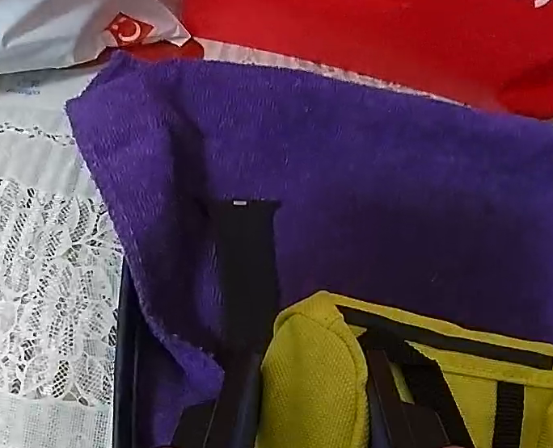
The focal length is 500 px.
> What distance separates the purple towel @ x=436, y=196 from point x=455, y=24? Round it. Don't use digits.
Eight centimetres
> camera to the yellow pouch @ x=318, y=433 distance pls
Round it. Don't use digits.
Ten centimetres
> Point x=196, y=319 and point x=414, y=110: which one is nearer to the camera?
Point x=196, y=319
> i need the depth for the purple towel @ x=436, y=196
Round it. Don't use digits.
Twenty-one centimetres
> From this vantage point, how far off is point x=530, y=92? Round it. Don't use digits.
Twenty-four centimetres
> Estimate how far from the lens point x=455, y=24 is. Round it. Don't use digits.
Twenty-one centimetres
